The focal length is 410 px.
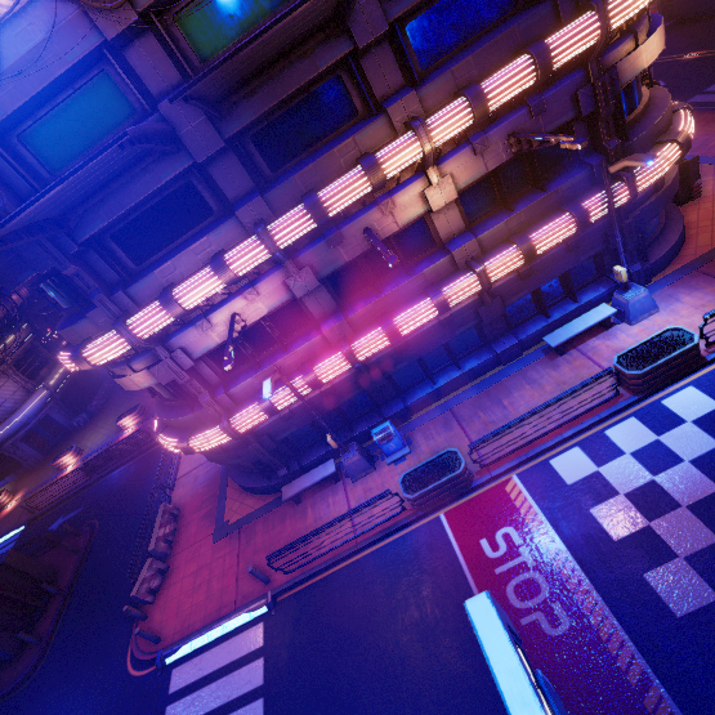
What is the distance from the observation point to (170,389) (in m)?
14.3

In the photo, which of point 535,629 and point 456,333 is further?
point 456,333

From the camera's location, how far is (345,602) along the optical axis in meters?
12.9

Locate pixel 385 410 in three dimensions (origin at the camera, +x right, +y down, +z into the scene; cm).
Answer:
(112, 211, 1669)

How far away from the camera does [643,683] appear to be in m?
8.64

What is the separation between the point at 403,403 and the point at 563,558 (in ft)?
24.5

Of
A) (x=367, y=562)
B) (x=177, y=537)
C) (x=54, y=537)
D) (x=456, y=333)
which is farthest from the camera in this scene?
(x=54, y=537)

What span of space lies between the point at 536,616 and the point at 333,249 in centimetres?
1119

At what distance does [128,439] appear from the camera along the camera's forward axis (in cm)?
2736

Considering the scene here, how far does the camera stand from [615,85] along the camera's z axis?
1180 cm

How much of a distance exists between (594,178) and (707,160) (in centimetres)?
1077

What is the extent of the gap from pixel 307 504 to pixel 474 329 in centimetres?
952

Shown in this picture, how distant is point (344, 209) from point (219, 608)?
47.4 feet

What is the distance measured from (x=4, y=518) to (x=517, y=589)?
36.9 meters

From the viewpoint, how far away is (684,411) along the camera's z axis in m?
12.0

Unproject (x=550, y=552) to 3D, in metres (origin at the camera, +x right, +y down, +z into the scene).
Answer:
(5.07, 5.11, 11.13)

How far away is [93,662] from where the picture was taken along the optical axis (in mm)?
16294

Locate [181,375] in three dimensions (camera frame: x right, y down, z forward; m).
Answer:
(-5.91, 0.59, 13.62)

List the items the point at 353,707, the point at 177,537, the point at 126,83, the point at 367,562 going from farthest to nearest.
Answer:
1. the point at 177,537
2. the point at 367,562
3. the point at 353,707
4. the point at 126,83

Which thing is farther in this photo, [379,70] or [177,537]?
[177,537]

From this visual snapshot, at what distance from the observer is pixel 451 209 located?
1327 cm

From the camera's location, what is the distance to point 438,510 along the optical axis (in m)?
13.6

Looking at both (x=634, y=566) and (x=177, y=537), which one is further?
(x=177, y=537)
